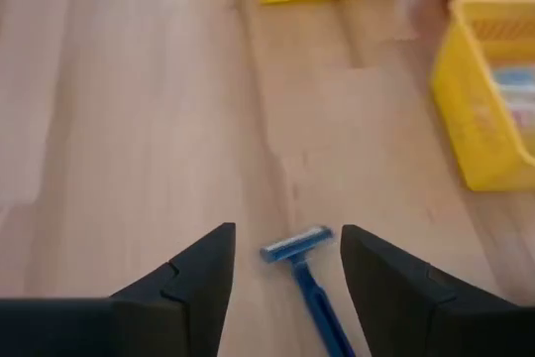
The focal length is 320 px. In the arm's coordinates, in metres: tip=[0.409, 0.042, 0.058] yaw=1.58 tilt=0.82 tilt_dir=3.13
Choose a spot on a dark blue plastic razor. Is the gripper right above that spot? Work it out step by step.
Dark blue plastic razor: at (305, 264)
Where the gripper would land: (280, 273)
Offset right in the picture ≈ 0.013 m
Offset up in the picture ≈ 0.004 m
Picture right, in the arm's axes = (cos(yaw), sin(yaw)) = (cos(1.58), sin(1.58)) = (-0.009, 1.000)
Picture up, in the arm's axes = (-sin(yaw), cos(yaw)) = (-1.000, -0.009)
Move = offset right · picture right + offset up · picture up = 0.013 · (-0.009, 1.000) + 0.004 · (-1.000, -0.009) = (-0.004, 0.013) m
Target = tip + move = (0.409, 0.042) + (-0.004, 0.013) = (0.405, 0.055) m
Length of the move = √((-0.004)² + 0.013²) = 0.014 m
Lined up (within 0.02 m)? 0.014 < 0.02, so yes
